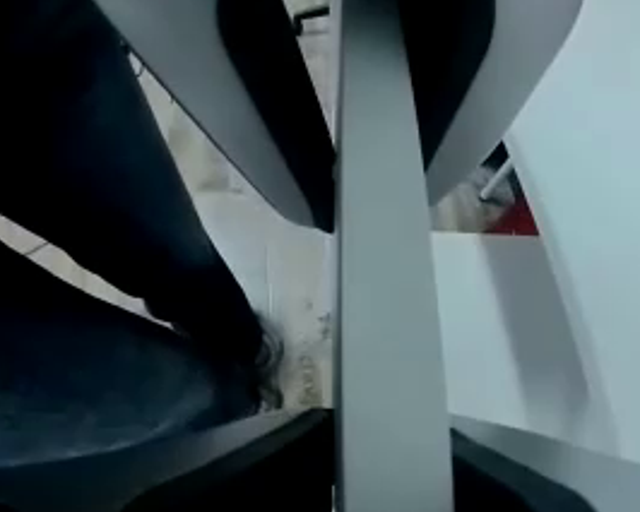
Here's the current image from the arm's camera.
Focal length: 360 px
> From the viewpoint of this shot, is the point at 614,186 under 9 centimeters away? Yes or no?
No
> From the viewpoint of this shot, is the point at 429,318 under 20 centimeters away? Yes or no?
Yes
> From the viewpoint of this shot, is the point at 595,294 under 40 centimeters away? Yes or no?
Yes
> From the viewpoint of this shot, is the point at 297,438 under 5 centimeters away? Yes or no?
No
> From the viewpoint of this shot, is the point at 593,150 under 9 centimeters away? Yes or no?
No
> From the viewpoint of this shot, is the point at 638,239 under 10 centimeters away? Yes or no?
No
